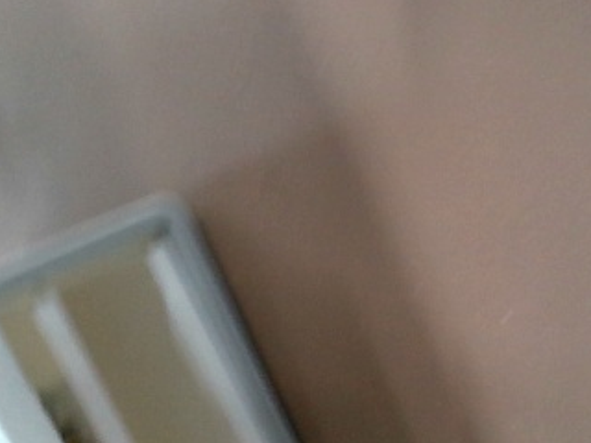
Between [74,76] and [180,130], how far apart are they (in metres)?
0.103

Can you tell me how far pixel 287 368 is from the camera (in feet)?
1.262

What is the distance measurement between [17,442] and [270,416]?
0.452 feet

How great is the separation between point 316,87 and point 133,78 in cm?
14.0

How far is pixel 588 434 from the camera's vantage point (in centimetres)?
24.9

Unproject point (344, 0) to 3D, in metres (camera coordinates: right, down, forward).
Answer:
(0.018, -0.080, 0.265)

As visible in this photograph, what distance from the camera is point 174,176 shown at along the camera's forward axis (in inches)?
15.68

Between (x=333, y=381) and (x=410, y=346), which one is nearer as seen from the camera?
(x=410, y=346)

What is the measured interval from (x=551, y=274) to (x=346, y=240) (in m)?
0.099

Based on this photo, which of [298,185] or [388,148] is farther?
[298,185]

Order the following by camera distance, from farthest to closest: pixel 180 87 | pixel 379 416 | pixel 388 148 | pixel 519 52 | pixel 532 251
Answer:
pixel 180 87, pixel 379 416, pixel 388 148, pixel 532 251, pixel 519 52

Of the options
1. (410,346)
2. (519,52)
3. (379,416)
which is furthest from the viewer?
(379,416)

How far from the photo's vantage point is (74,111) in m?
0.459

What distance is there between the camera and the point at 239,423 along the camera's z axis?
0.395 metres

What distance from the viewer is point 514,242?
24.4 cm

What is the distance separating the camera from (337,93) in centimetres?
28.4

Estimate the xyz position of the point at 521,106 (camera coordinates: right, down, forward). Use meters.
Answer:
(0.072, -0.036, 0.224)

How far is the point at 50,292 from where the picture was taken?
0.350m

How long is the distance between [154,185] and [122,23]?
9.0 centimetres

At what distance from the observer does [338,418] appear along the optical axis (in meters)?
0.365

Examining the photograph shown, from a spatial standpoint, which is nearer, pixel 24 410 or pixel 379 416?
pixel 24 410

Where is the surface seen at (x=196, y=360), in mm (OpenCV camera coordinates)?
(-54, 78, 398)

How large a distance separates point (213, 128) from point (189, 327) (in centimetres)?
11.1
